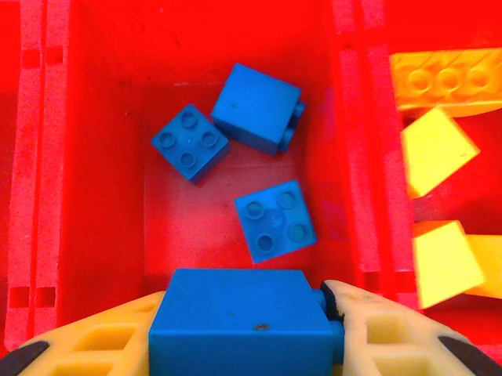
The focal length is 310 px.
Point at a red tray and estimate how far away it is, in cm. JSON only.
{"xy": [102, 226], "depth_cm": 13.6}
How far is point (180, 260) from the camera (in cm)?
18.1
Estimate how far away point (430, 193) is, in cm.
18.1
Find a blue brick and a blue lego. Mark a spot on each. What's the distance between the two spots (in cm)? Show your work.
Blue brick: at (276, 222), depth ≈ 14.4 cm
Blue lego: at (190, 142), depth ≈ 16.9 cm
Gap in the image plane ≈ 6.0 cm
Depth gap = 16.9 - 14.4 = 2.5 cm
Distance = √(gap in the image plane² + depth gap²) = √(6.0² + 2.5²) = 6.5 cm
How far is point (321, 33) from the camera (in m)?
0.130
